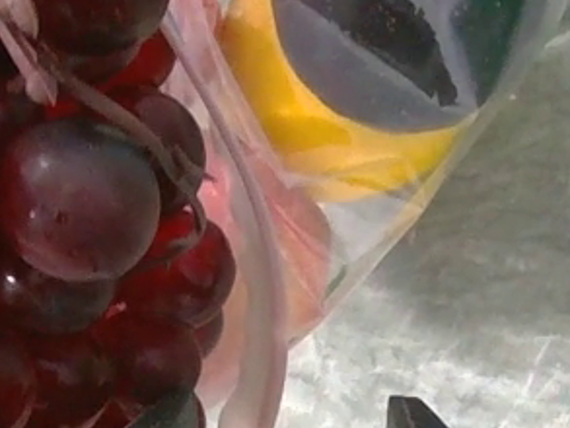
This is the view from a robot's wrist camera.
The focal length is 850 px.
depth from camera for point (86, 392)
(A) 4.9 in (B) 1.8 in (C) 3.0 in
(A)
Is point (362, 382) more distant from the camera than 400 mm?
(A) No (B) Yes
(A)
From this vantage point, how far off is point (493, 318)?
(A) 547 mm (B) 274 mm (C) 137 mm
(B)
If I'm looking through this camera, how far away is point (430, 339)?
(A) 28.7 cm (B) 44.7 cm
(A)
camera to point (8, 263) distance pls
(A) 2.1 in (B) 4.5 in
(B)
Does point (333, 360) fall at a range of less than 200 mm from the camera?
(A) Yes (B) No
(B)
